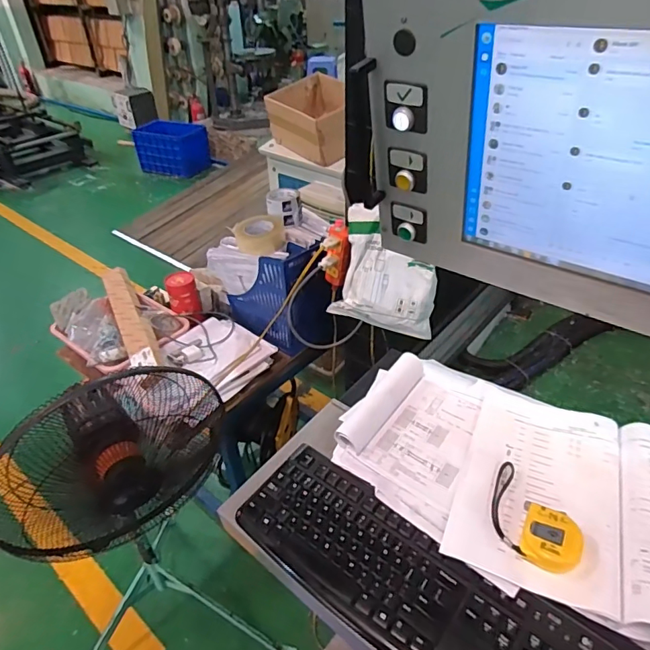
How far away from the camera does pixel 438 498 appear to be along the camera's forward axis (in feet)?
2.145

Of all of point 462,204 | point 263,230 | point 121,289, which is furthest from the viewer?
point 121,289

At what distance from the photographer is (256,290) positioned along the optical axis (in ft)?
4.372

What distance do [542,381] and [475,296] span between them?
0.644 meters

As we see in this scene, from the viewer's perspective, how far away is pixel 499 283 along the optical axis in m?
0.691

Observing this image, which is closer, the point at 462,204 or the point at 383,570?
the point at 383,570

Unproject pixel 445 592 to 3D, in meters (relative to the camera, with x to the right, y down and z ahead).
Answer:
(0.141, 0.313, 0.558)

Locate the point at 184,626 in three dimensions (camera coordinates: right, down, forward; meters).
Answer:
(-0.467, 1.007, 1.592)

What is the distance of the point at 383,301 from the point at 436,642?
0.657 m

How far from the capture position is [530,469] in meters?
0.681

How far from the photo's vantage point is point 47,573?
1.787 meters

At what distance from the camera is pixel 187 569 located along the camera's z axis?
1.721 meters

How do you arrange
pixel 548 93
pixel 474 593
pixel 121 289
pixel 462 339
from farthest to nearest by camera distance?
pixel 462 339, pixel 121 289, pixel 474 593, pixel 548 93

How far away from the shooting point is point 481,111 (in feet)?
1.822

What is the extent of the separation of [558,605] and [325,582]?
27.0cm

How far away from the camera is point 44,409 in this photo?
2.498ft

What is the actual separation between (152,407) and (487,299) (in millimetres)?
1670

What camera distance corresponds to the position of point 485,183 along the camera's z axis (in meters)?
0.614

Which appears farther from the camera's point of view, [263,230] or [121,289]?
[121,289]

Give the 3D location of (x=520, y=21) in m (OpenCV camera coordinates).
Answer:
(0.194, -0.302, 0.474)

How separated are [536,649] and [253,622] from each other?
4.282 ft

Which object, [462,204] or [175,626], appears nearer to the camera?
[462,204]

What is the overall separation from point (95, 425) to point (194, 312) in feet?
2.095
